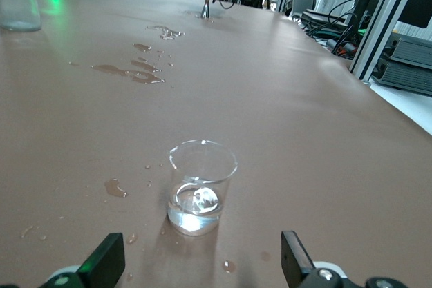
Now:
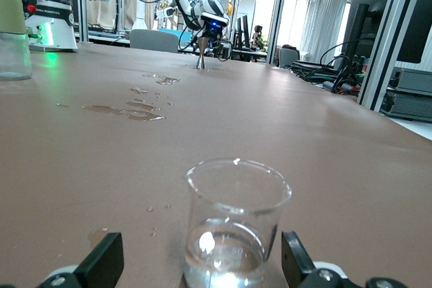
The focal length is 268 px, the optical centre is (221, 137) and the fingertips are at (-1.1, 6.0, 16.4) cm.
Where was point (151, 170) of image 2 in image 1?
[150, 134]
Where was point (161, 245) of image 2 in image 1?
[154, 193]
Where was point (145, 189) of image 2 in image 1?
[144, 150]
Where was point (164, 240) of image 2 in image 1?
[157, 190]
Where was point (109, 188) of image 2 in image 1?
[117, 148]
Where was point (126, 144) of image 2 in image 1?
[130, 107]
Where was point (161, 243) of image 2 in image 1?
[154, 191]
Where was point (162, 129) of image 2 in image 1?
[161, 93]
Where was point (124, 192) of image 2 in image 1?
[128, 152]
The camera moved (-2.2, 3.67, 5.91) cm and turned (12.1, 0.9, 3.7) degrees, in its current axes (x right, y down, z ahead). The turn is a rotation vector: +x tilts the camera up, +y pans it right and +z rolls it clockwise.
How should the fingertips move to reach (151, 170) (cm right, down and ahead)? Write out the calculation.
Same point in image 1: (150, 134)
Lens distortion: small
With the camera's turn undone = (150, 134) rotated by (-12.1, -0.9, -3.7) degrees = (146, 196)
Disparity in y = 196 − 170 = 26 px
Pixels from centre = 196 − 137 = 59 px
Depth = (focal length × move down − pixels from centre × move ahead) ÷ disparity = (268 × 3.67 − 59 × 5.91) ÷ 26 = (983.56 − 348.69) ÷ 26 = 634.87 ÷ 26 = 24.4 cm
Right of the camera = (x − centre x) × depth ÷ focal length = (151 − 221) × 24.4 ÷ 268 = -6.4 cm
Down from the camera = (y − centre y) × depth ÷ focal length = (170 − 137) × 24.4 ÷ 268 = 3.0 cm
Offset = (right, down, depth) − fingertips = (-6.4, 3.0, 24.4) − (-1.1, 6.0, 16.4) = (-5.3, -3.0, 8.0) cm
Between the fingers? no
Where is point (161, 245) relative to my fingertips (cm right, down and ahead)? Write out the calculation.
Same point in image 1: (154, 193)
Lens distortion: small
With the camera's turn undone = (154, 193) rotated by (-12.1, -0.9, -3.7) degrees = (150, 261)
Disparity in y = 261 − 245 = 16 px
Pixels from centre = 261 − 137 = 124 px
Depth = (focal length × move down − pixels from centre × move ahead) ÷ disparity = (268 × 3.67 − 124 × 5.91) ÷ 16 = (983.56 − 732.84) ÷ 16 = 250.72 ÷ 16 = 15.7 cm
Right of the camera = (x − centre x) × depth ÷ focal length = (161 − 221) × 15.7 ÷ 268 = -3.5 cm
Down from the camera = (y − centre y) × depth ÷ focal length = (245 − 137) × 15.7 ÷ 268 = 6.3 cm
Offset = (right, down, depth) − fingertips = (-3.5, 6.3, 15.7) − (-1.1, 6.0, 16.4) = (-2.4, 0.3, -0.7) cm
Between the fingers? maybe
